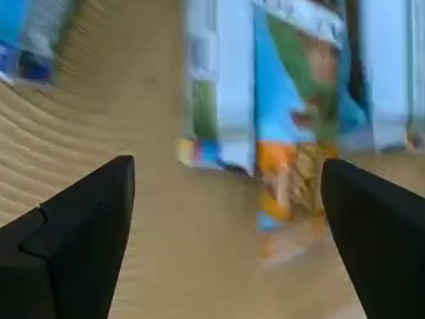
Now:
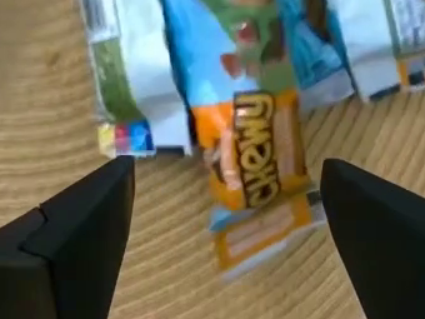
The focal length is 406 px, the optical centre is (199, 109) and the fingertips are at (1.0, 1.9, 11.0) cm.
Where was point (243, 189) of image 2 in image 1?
[290, 208]
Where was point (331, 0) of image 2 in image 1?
[369, 74]
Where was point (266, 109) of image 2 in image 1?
[318, 156]
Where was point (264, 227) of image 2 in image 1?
[293, 234]
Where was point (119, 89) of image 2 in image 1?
[208, 117]
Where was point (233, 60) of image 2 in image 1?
[300, 116]
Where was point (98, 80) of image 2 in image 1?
[191, 107]
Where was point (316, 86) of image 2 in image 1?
[345, 135]
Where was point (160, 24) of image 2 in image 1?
[250, 77]
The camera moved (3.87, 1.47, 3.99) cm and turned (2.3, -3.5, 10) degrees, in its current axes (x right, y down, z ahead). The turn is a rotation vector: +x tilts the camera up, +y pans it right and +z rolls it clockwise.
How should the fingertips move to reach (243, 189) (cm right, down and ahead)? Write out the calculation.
Match in image 1: (290, 208)
Lens distortion: small
With the camera's turn undone = (290, 208) rotated by (-2.3, 3.5, -10) degrees = (335, 207)
Shift in x = 335 - 243 = 92 px
Pixels from centre = 335 - 199 = 136 px
Depth = (focal length * move right - pixels from centre * move ahead) / shift = (406 * 3.87 - 136 * 3.99) / 92 = (1571.22 - 542.64) / 92 = 1028.58 / 92 = 11.2 cm
Right of the camera = (x - centre x) * depth / focal length = (243 - 199) * 11.2 / 406 = 1.2 cm
Down from the camera = (y - centre y) * depth / focal length = (189 - 109) * 11.2 / 406 = 2.2 cm
From the fingertips = (right, down, depth) - fingertips = (1.2, 2.2, 11.2) - (1.0, 1.9, 11.0) = (0.2, 0.3, 0.2) cm
Is that point where the fingertips would close? yes
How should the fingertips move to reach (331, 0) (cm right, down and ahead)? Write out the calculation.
Match in image 1: (369, 74)
Lens distortion: small
With the camera's turn undone = (369, 74) rotated by (-2.3, 3.5, -10) degrees = (390, 58)
Shift in x = 390 - 331 = 59 px
Pixels from centre = 390 - 199 = 191 px
Depth = (focal length * move right - pixels from centre * move ahead) / shift = (406 * 3.87 - 191 * 3.99) / 59 = (1571.22 - 762.09) / 59 = 809.13 / 59 = 13.7 cm
Right of the camera = (x - centre x) * depth / focal length = (331 - 199) * 13.7 / 406 = 4.5 cm
Down from the camera = (y - centre y) * depth / focal length = (0 - 109) * 13.7 / 406 = -3.7 cm
From the fingertips = (right, down, depth) - fingertips = (4.5, -3.7, 13.7) - (1.0, 1.9, 11.0) = (3.5, -5.6, 2.7) cm
Is that point where the fingertips would close? no
